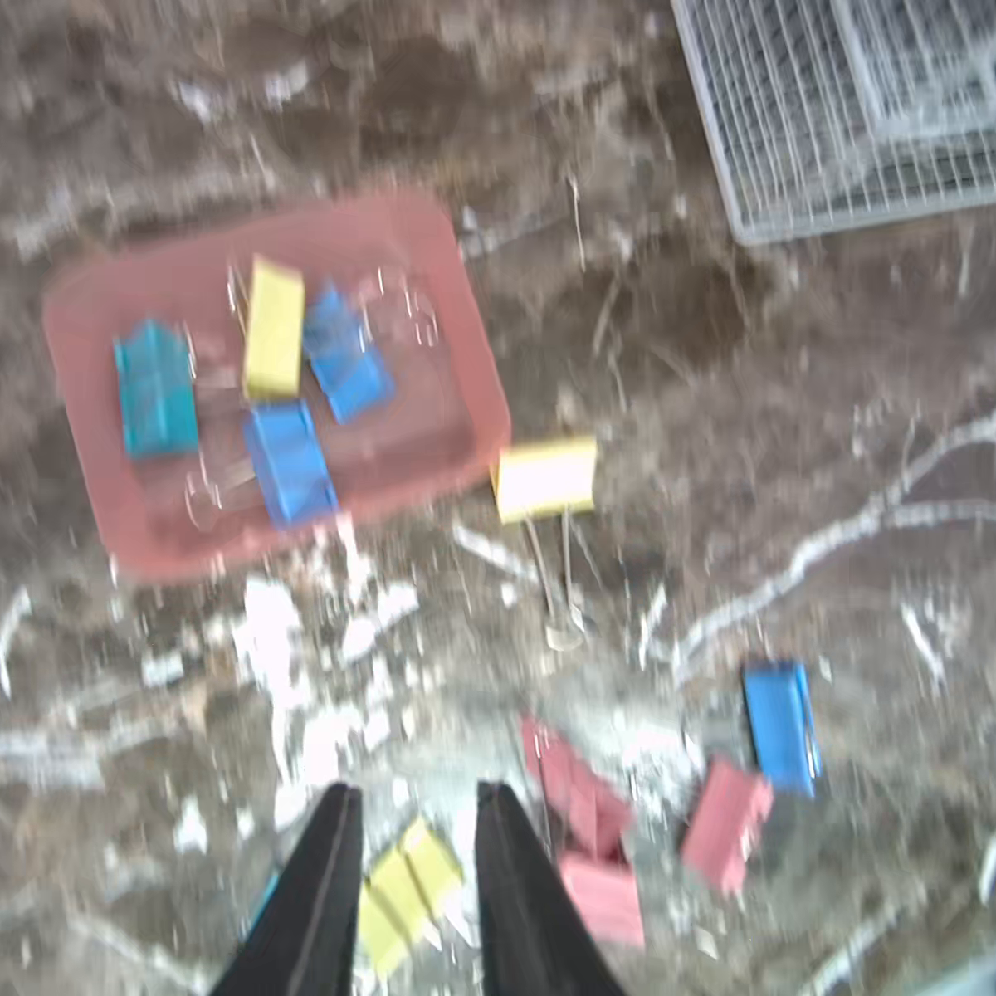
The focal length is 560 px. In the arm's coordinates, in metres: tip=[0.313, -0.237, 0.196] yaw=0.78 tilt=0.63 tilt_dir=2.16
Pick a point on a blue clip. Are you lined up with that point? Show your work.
Blue clip: pixel (778, 682)
Spot straight below the gripper: (369, 665)
Gap right in the picture: about 0.209 m
Gap up in the picture: about -0.011 m
Picture right, in the arm's axes = (cos(yaw), sin(yaw)) = (cos(0.78), sin(0.78)) = (0.711, 0.703)
Picture up, in the arm's axes = (-sin(yaw), cos(yaw)) = (-0.703, 0.711)
Move = gap right * picture right + gap up * picture up = 0.209 * (0.711, 0.703) + (-0.011) * (-0.703, 0.711) = (0.156, 0.139) m
Target = tip + move = (0.313, -0.237) + (0.156, 0.139) = (0.469, -0.098) m
Length of the move = sqrt(0.156^2 + 0.139^2) = 0.209 m
Lined up (within 0.02 m)? 0.209 >= 0.02, so no
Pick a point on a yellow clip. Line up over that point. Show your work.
Yellow clip: pixel (545, 471)
Spot straight below the gripper: (369, 665)
Gap right in the picture: about 0.085 m
Gap up in the picture: about 0.089 m
Picture right, in the arm's axes = (cos(yaw), sin(yaw)) = (cos(0.78), sin(0.78)) = (0.711, 0.703)
Picture up, in the arm's axes = (-sin(yaw), cos(yaw)) = (-0.703, 0.711)
Move = gap right * picture right + gap up * picture up = 0.085 * (0.711, 0.703) + 0.089 * (-0.703, 0.711) = (-0.002, 0.123) m
Target = tip + move = (0.313, -0.237) + (-0.002, 0.123) = (0.311, -0.114) m
Length of the move = sqrt((-0.002)^2 + 0.123^2) = 0.123 m
Lined up already (within 0.02 m)? 0.123 >= 0.02, so no
